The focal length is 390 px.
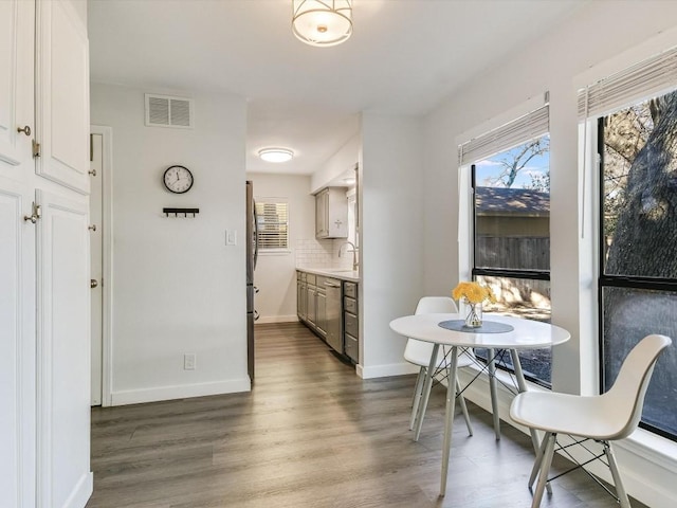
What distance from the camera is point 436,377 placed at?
11.4 feet

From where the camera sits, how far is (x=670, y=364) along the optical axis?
69.6 inches

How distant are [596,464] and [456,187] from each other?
6.76 feet

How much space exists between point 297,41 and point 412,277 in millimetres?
2247

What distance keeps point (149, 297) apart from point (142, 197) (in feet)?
2.59

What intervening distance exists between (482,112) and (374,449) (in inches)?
95.3

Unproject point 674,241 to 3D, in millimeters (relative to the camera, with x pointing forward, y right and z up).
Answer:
(1743, 1505, 55)

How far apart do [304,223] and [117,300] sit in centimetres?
389

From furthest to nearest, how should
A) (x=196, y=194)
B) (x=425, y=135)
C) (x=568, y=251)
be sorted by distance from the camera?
(x=425, y=135) > (x=196, y=194) > (x=568, y=251)

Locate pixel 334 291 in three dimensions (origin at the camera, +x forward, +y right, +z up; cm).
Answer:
(438, -4, -42)

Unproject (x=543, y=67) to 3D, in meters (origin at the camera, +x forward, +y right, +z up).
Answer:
(2.34, 1.23, 1.12)

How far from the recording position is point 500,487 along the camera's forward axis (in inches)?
74.3

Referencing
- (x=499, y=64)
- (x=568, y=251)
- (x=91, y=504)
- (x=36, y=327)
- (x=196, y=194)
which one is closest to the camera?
(x=36, y=327)

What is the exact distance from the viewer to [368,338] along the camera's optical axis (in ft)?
11.9

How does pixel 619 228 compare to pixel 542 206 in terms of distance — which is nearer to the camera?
pixel 619 228

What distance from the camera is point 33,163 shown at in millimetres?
1288

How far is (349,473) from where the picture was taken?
2016mm

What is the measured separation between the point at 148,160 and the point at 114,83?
601mm

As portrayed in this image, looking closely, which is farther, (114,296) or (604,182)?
(114,296)

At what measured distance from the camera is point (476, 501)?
1784 millimetres

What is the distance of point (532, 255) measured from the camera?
8.30 feet

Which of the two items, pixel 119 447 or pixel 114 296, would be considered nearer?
pixel 119 447

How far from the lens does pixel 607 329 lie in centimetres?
205
